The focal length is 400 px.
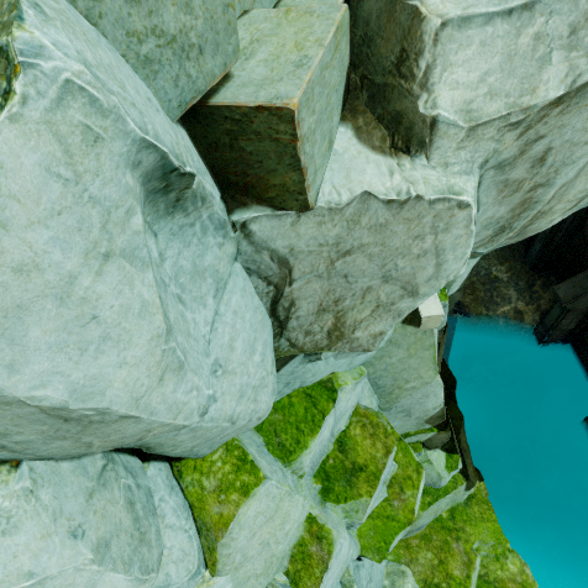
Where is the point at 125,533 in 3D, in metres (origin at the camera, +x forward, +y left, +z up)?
(2.27, 1.06, -1.50)

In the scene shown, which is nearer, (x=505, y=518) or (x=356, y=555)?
(x=356, y=555)

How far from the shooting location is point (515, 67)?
7.98ft

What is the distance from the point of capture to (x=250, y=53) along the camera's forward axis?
2.44m

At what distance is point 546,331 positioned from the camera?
14.2m

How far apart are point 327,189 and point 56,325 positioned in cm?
193

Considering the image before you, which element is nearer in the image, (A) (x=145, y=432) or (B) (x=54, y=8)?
(B) (x=54, y=8)

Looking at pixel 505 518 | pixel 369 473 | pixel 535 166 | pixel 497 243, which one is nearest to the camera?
pixel 535 166

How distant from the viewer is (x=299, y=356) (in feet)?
17.2

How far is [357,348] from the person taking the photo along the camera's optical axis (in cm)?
390

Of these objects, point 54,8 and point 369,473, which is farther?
point 369,473

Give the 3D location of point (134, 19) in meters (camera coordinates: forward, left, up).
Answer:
(1.68, 0.65, 1.10)

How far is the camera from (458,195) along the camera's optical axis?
104 inches

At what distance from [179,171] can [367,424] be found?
18.2 feet

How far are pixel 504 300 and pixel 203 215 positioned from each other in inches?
624

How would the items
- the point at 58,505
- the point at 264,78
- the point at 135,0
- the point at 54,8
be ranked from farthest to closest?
the point at 264,78 → the point at 58,505 → the point at 135,0 → the point at 54,8

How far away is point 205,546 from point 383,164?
4233 mm

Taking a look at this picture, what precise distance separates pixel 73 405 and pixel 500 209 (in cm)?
312

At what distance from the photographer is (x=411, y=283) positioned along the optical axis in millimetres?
3193

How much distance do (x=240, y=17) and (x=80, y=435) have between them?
8.89ft

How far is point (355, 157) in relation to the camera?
2.79 metres

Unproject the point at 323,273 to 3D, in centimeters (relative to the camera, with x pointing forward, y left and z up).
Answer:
(307, -21, 14)

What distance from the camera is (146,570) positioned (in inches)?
91.4
